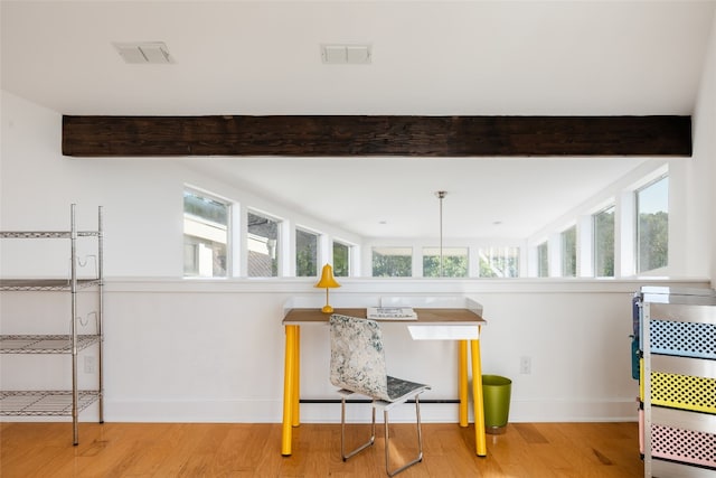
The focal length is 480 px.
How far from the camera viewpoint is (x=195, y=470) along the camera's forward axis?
8.11ft

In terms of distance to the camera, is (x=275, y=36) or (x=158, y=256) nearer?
(x=275, y=36)

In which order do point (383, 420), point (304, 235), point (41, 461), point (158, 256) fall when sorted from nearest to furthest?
point (41, 461), point (383, 420), point (158, 256), point (304, 235)

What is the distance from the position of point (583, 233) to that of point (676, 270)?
3.01 m

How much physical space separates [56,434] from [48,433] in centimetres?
6

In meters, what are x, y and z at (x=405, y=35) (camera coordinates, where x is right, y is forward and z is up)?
(0.26, 2.57, 1.10)

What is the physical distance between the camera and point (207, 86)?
2.97 meters

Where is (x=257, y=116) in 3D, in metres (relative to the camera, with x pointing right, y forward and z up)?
(-0.69, 3.27, 0.83)

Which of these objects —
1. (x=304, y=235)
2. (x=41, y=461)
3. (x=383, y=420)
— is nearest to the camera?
(x=41, y=461)

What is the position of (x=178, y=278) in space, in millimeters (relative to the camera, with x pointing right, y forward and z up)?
(-1202, 3199, -262)

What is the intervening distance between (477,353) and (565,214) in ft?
17.2

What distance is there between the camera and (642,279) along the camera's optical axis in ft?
10.1

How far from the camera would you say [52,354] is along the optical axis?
122 inches

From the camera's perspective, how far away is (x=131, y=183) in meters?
4.00

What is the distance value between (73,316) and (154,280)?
56 cm

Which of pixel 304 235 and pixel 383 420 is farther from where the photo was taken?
pixel 304 235

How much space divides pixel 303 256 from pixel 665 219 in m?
4.73

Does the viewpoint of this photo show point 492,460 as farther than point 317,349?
No

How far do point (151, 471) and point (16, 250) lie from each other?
5.56 ft

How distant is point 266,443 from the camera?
2785mm

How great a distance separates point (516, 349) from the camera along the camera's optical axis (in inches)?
125

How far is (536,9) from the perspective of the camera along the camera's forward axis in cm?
241

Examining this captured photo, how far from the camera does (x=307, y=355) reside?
3.13 meters
